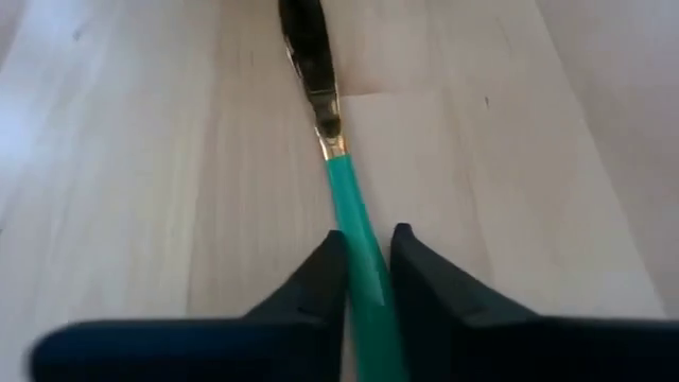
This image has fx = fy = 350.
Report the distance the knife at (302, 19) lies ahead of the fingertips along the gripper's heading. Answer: 30 millimetres.
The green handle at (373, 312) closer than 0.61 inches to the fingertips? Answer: No.
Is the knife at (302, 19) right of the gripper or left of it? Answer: Left.
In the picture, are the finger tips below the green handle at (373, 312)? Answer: No.
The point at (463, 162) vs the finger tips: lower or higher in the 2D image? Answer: Higher.
